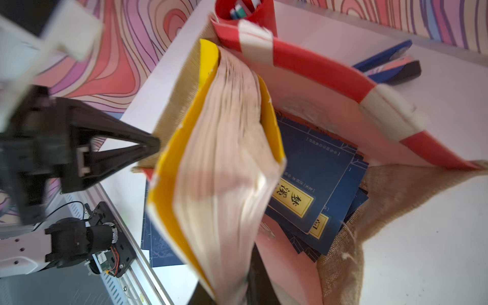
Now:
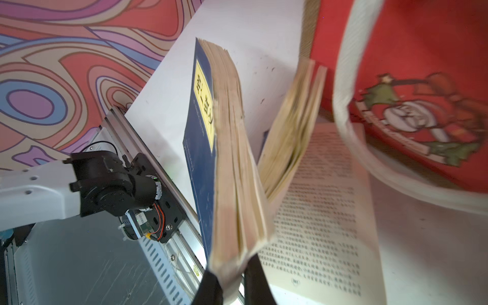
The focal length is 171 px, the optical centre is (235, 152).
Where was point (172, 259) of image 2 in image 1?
[125, 290]
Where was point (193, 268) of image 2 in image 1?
[140, 296]
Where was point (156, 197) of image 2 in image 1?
[113, 242]
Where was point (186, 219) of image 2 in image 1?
[136, 258]
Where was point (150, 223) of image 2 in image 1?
[109, 261]
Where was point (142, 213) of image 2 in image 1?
[102, 253]
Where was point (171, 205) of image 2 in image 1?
[124, 247]
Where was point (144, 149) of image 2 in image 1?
[106, 198]
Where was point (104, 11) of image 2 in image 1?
[66, 88]
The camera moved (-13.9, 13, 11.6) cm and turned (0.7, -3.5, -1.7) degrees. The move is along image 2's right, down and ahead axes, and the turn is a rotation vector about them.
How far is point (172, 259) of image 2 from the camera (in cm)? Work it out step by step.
Match in image 1: (125, 290)
Lens distortion: small, but non-square pixels can throw off triangulation
Depth by eye ≈ 31.9 cm
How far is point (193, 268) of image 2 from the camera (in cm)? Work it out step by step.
Match in image 1: (140, 296)
Lens distortion: small, but non-square pixels can throw off triangulation
Depth by eye ≈ 30.4 cm
